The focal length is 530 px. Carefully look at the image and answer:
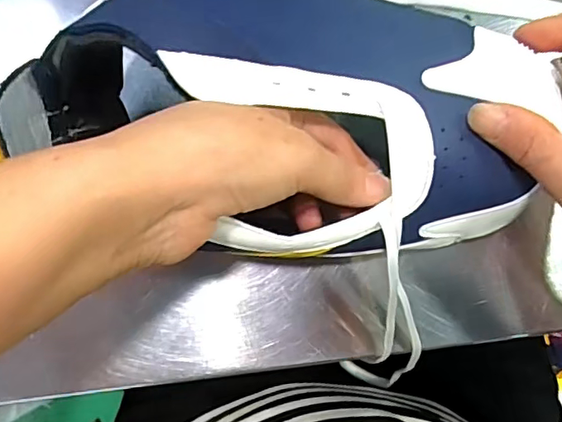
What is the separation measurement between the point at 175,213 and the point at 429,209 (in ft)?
0.420

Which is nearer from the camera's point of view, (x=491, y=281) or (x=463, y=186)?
(x=463, y=186)

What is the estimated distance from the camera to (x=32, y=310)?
0.170 m

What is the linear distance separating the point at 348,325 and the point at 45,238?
0.197 meters

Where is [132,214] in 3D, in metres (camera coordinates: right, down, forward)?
(-0.049, 0.001, 0.174)

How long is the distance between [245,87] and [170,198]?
0.060 metres

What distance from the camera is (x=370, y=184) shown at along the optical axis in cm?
24.7

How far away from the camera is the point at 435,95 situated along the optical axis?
0.245 metres

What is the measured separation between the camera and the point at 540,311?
0.307m

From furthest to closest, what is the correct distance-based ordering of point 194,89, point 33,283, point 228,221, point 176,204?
point 228,221, point 194,89, point 176,204, point 33,283

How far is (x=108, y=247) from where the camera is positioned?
176 millimetres

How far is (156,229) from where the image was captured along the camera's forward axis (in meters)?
0.185

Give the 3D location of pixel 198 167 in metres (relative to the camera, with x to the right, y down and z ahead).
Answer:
(-0.028, -0.015, 0.181)

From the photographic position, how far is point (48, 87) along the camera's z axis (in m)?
0.224

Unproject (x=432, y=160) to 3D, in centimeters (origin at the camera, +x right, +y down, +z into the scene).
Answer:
(6.8, -2.3, 24.3)

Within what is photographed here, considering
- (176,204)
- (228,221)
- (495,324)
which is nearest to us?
(176,204)

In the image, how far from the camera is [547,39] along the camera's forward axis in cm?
24.6

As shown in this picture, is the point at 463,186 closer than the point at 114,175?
No

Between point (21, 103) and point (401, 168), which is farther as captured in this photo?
point (401, 168)

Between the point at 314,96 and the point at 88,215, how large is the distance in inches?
4.31

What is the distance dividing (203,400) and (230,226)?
210 millimetres

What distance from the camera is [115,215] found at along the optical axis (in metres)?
0.170

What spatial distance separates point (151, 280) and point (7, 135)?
12.3 centimetres
